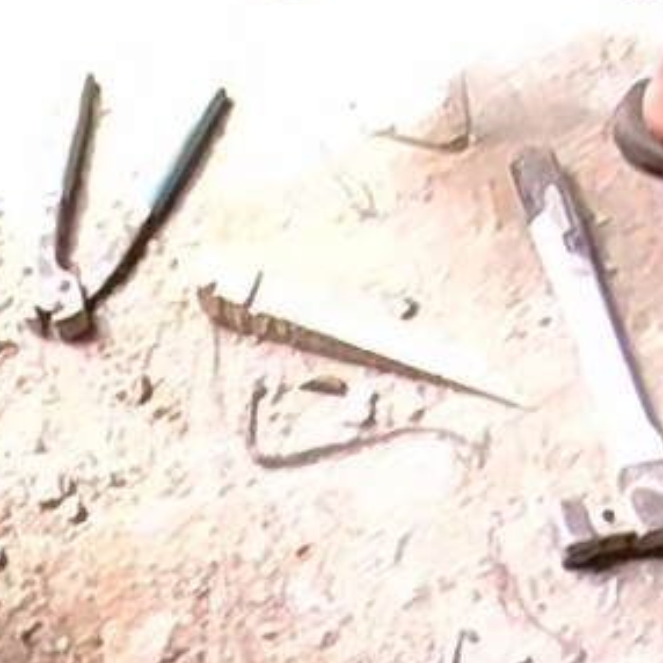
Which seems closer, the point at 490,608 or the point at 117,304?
the point at 490,608

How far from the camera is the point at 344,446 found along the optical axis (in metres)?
0.761

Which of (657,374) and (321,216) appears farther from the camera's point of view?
(321,216)

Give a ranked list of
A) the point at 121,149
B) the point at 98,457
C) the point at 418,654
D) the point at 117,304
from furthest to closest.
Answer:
1. the point at 121,149
2. the point at 117,304
3. the point at 98,457
4. the point at 418,654

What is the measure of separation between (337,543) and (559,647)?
131 millimetres

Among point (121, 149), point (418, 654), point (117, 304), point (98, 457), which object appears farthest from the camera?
point (121, 149)

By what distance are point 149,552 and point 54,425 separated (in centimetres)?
10.7

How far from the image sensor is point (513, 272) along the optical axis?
2.765 ft

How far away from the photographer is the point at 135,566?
71.3 cm

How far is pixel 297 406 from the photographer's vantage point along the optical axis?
77.6 cm

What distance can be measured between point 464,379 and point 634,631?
0.187m

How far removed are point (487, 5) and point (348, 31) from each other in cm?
10.4

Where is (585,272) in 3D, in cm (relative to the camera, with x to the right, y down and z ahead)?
(15.2, -3.5, 81.5)

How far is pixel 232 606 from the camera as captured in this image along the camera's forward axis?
0.698m

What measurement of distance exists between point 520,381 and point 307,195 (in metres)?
0.196

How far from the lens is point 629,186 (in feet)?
2.898

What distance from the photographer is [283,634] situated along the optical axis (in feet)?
2.262

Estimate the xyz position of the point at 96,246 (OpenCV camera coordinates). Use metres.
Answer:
(-0.151, -0.054, 0.861)

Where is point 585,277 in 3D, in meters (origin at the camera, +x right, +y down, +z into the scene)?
(0.152, -0.032, 0.814)

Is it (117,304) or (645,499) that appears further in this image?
(117,304)

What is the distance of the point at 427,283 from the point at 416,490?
15.2 centimetres

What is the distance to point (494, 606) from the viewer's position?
702 millimetres

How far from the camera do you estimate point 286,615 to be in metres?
0.696
